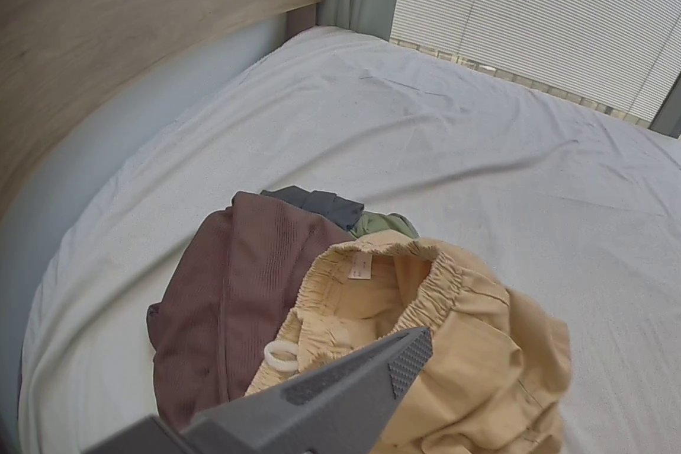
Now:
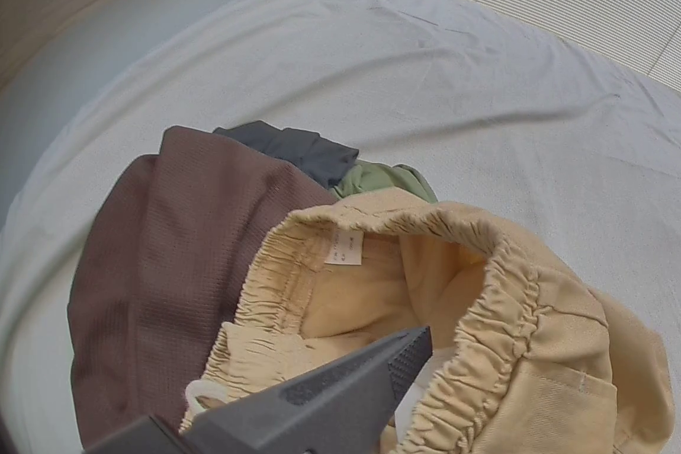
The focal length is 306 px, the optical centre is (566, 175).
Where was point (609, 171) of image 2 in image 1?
[559, 209]
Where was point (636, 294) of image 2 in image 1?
[572, 304]
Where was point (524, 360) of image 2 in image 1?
[452, 311]
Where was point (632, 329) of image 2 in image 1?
[533, 313]
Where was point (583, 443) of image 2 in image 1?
[485, 362]
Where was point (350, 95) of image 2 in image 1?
[352, 159]
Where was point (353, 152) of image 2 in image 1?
[360, 206]
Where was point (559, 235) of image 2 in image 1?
[511, 260]
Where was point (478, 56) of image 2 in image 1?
[453, 117]
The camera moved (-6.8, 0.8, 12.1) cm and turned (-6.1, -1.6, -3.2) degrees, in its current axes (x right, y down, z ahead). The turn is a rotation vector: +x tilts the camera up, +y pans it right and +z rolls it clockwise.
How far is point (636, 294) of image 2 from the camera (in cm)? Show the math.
Match in image 1: (572, 304)
Lens distortion: too large to triangulate
Depth ~ 33.1 cm
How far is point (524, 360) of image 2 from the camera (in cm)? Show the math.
Match in image 1: (452, 311)
Lens distortion: too large to triangulate
Depth ~ 9.5 cm
